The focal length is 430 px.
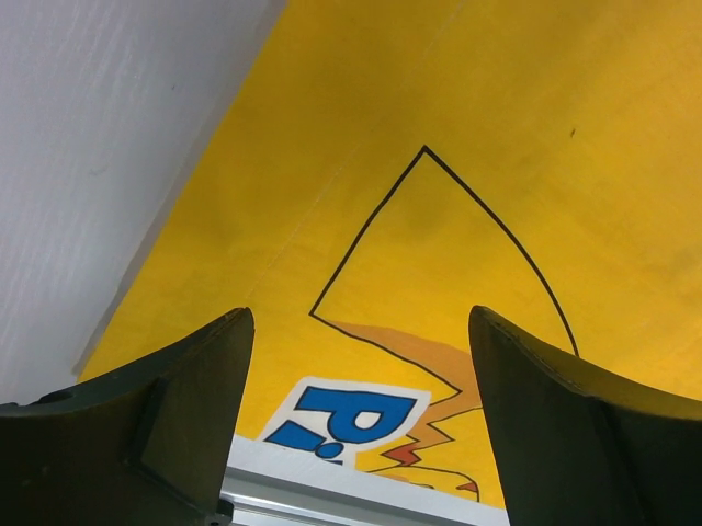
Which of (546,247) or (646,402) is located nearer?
(646,402)

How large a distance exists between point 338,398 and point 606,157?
172 millimetres

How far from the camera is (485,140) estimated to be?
15.1cm

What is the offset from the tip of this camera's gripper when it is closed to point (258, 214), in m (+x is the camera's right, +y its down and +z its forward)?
(-0.038, -0.038, 0.012)

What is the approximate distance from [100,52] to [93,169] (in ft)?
0.130

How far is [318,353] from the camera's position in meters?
0.211

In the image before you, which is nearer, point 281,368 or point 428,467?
point 281,368

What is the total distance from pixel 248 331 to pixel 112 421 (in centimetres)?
7.7

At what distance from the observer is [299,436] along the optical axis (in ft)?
0.835

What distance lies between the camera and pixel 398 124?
0.145 m

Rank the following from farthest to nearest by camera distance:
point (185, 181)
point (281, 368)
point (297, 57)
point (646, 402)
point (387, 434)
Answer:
point (387, 434) > point (281, 368) > point (185, 181) > point (297, 57) > point (646, 402)

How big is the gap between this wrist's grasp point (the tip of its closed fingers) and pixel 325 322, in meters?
0.052

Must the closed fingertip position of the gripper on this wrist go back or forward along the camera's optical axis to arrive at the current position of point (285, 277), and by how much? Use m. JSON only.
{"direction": "forward", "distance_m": 0.031}

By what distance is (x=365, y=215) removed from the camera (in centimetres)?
16.5

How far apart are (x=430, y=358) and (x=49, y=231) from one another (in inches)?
6.96

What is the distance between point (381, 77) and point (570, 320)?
153 mm

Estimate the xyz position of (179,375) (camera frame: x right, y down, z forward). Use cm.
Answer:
(-3.7, 2.4, 9.0)

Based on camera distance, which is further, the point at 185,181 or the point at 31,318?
the point at 31,318

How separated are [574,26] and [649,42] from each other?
1.07 inches

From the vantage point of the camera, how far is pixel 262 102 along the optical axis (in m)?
0.136

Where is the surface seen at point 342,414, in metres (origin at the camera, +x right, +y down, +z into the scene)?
(-0.008, 0.087, 0.245)

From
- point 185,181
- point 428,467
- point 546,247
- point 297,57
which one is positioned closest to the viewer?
point 297,57

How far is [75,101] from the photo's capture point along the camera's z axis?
0.133 m

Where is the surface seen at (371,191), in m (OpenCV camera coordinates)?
(0.005, -0.027, 0.159)

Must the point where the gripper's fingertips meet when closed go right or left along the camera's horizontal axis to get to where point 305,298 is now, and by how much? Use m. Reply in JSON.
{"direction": "left", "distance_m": 0.023}

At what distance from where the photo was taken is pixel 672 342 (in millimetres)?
231

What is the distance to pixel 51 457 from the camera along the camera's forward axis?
2.13 inches
